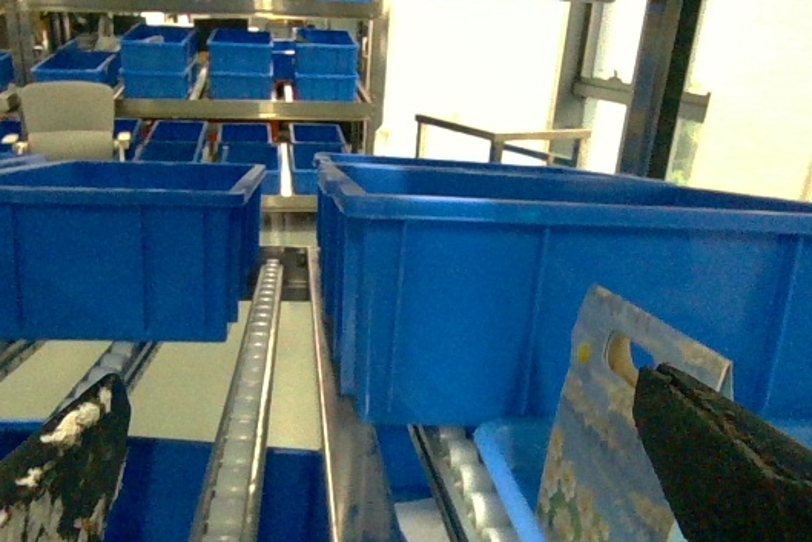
Query: Question for the scene: gripper goes 2 inches ahead in its facing direction — is the flowered bag near [605, 516] still beyond it?
Result: Yes
Query: how much sideways and how much vertical for the gripper to target the flowered bag near [605, 516]
Don't use digits.
Result: Five inches right, seven inches down
